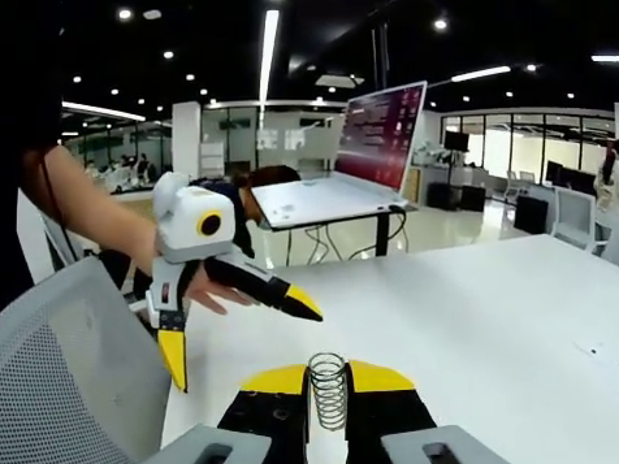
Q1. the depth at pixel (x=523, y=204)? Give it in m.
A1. Somewhere near 3.447 m.

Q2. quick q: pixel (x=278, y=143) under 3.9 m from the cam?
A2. No.

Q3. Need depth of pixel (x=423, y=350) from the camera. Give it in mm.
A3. I'd say 321 mm.

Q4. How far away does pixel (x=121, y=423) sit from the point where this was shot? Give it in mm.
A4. Around 167 mm.

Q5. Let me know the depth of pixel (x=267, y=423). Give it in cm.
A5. That's 6.3 cm.

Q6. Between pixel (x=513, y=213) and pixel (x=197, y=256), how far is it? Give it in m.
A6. I get 5.340 m.

